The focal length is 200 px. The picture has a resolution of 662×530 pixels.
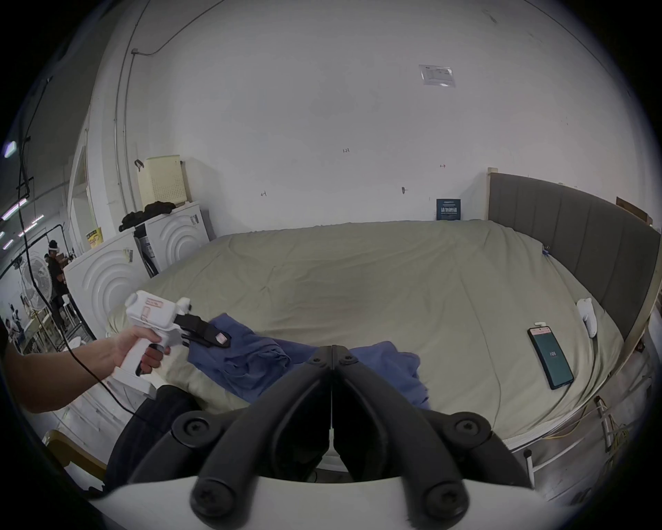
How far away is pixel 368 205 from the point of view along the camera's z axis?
1.241 meters

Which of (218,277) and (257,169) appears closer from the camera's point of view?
(218,277)

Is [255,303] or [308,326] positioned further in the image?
[255,303]

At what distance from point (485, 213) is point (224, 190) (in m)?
1.998

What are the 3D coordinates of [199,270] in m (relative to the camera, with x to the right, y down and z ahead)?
(-0.658, 0.027, 0.833)

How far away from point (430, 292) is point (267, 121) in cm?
143.4

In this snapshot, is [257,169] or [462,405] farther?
[257,169]

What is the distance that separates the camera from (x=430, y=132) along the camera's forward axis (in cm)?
92.9

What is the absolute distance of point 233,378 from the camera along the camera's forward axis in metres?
0.268

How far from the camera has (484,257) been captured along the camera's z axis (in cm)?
56.2

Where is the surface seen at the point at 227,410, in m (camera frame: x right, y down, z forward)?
(-0.189, 0.264, 0.257)

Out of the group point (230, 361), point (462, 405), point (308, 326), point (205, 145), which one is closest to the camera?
point (462, 405)

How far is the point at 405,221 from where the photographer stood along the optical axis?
45.39 inches

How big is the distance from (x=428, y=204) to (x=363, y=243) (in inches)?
25.71

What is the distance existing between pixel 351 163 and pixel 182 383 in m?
1.324

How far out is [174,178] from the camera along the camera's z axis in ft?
4.093

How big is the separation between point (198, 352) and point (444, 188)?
1.419 m

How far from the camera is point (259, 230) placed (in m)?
1.501

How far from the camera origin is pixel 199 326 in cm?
29.6

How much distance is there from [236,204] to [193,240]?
462 millimetres

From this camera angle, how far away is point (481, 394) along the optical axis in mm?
211

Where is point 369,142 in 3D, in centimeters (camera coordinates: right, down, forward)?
(24.1, -76.5, 105.0)

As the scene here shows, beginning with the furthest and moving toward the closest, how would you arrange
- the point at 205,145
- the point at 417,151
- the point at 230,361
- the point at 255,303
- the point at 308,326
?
the point at 205,145, the point at 417,151, the point at 255,303, the point at 308,326, the point at 230,361
